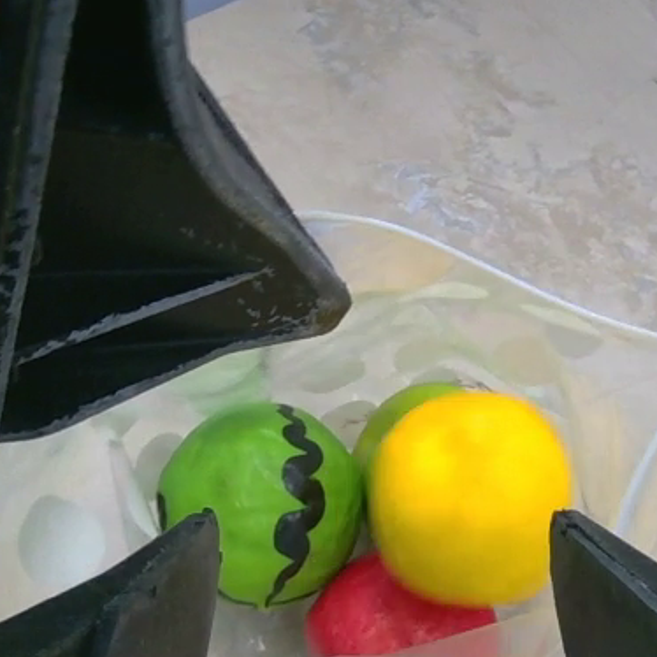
Give me the width of the yellow fruit at (471, 466), please.
1) 31mm
2) 47mm
3) 21mm
4) 70mm
=> 4) 70mm
dist the red fruit at (373, 619) to the yellow fruit at (471, 466)?
1) 75mm
2) 117mm
=> 1) 75mm
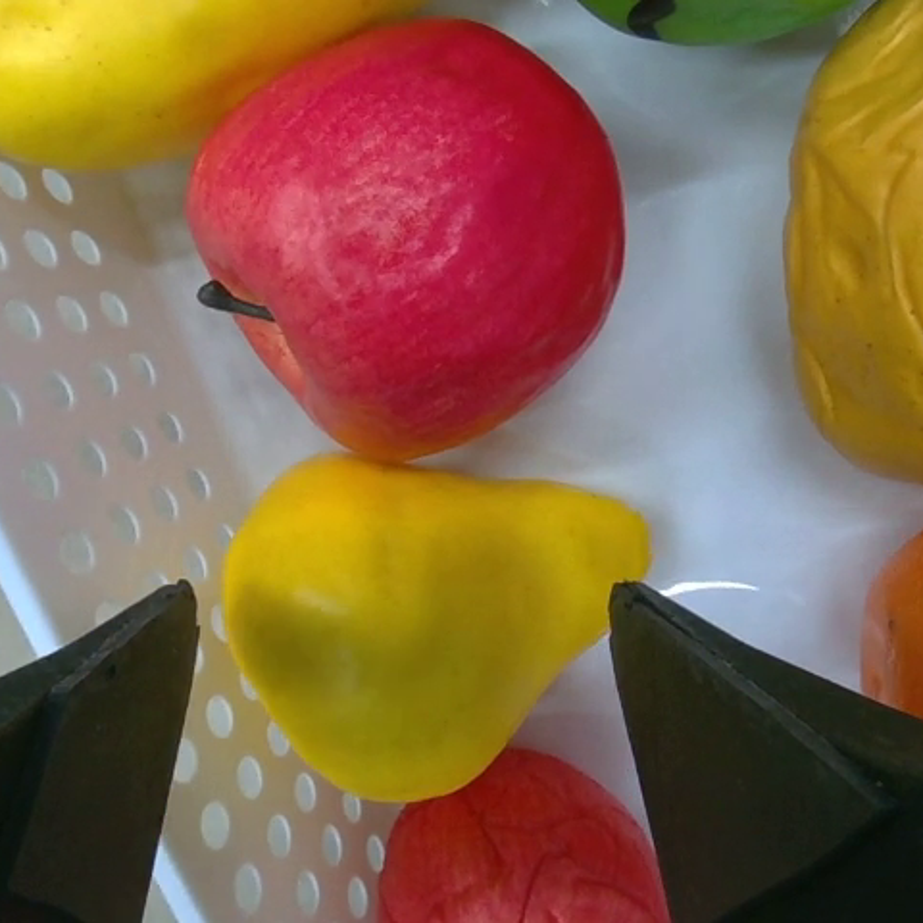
Give me the width of the red fruit at (406, 197), please.
1) 72mm
2) 120mm
=> 1) 72mm
